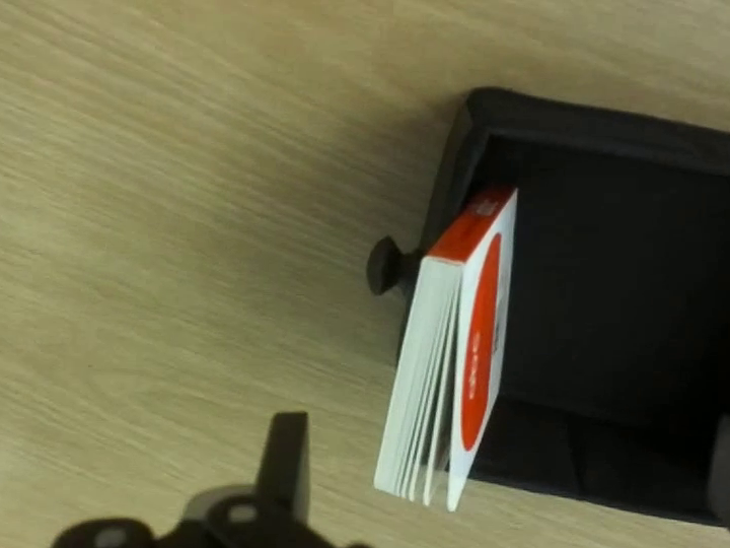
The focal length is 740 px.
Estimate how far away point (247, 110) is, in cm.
30.1
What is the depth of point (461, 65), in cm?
28.8
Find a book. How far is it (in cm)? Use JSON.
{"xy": [451, 348], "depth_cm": 23.1}
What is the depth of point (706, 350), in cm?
33.3
